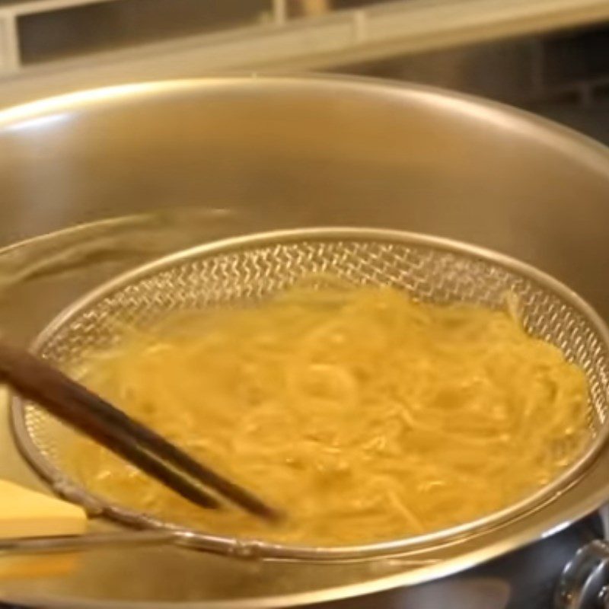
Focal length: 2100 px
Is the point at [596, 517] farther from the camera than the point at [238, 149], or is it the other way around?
the point at [238, 149]
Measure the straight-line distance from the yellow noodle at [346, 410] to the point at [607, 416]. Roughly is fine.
9 cm
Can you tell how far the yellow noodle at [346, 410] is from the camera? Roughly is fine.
73 cm
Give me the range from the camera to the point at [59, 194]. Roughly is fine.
80 cm
